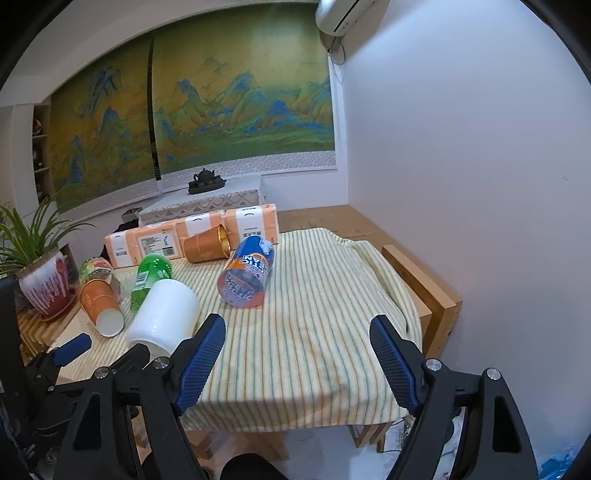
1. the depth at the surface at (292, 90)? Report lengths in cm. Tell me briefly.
Seen from the camera, the surface at (292, 90) lies at a depth of 143.6 centimetres.
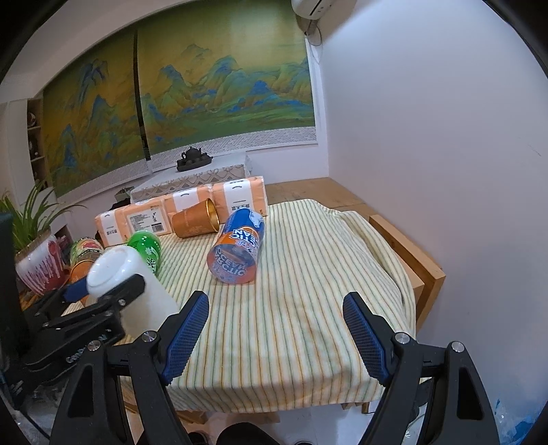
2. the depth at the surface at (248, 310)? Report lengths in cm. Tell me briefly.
Seen from the camera, the surface at (248, 310) lies at a depth of 23.8 centimetres.
